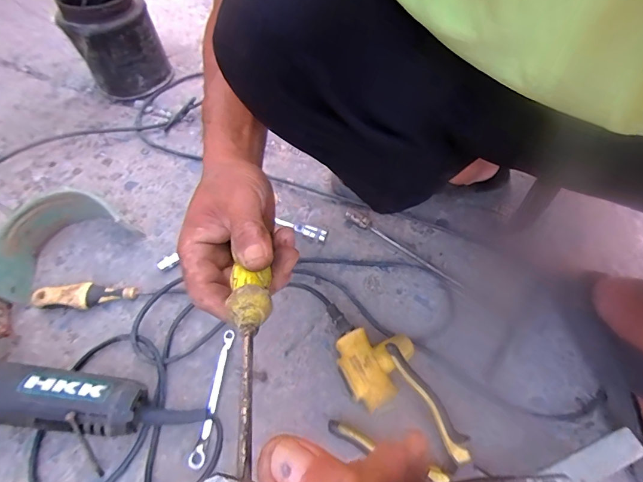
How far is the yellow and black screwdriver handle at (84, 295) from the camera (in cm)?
47.4
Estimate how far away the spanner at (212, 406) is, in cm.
42.6
